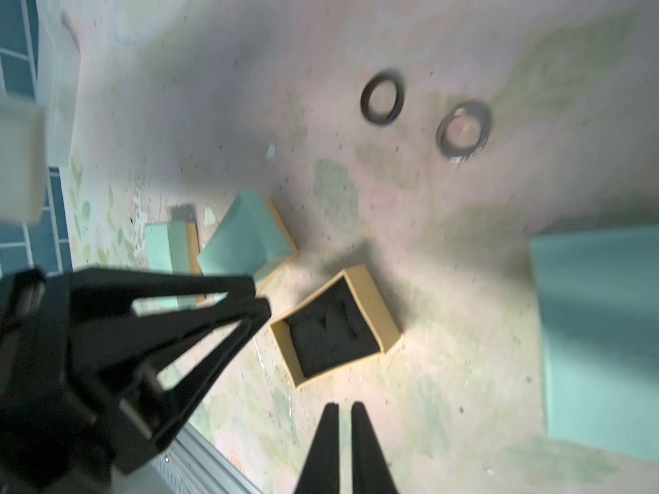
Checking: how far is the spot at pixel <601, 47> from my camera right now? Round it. 11 cm.
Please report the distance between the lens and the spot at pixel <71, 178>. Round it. 50 cm.
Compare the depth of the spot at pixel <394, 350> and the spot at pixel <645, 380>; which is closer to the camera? The spot at pixel <645, 380>.
